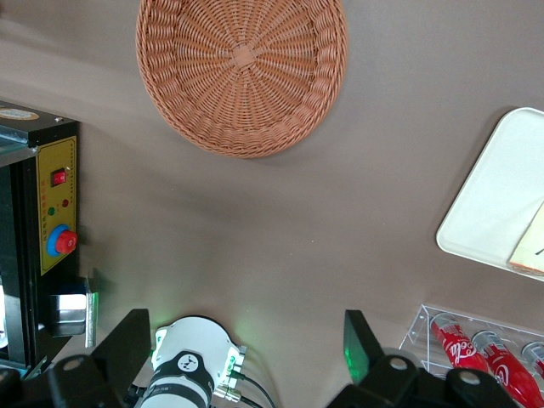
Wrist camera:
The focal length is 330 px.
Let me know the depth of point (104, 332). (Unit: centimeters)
About 75.2 centimetres.
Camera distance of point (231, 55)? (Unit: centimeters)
49.8 centimetres or so.
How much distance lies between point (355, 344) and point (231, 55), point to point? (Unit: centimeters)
Approximately 47.8 centimetres.
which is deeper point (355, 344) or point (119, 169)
Point (119, 169) is the farther one.
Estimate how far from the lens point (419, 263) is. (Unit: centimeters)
62.2 centimetres or so.
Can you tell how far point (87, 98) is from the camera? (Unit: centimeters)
Looks like 54.7 centimetres.
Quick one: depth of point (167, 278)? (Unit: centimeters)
Roughly 67.9 centimetres from the viewpoint.
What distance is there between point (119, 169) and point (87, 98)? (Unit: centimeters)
It comes to 12.7 centimetres.
